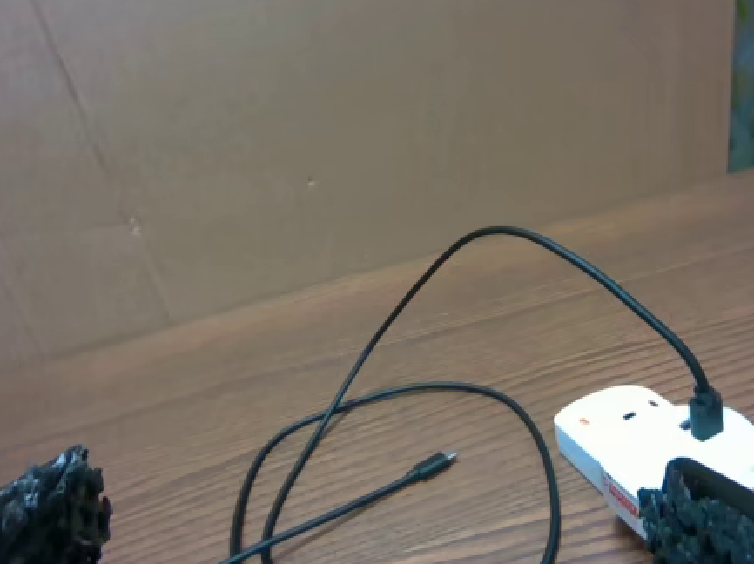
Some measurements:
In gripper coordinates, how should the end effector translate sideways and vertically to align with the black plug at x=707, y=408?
Move 14.6 centimetres to the right and 8.8 centimetres down.
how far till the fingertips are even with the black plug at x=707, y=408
Something like 13.8 centimetres.
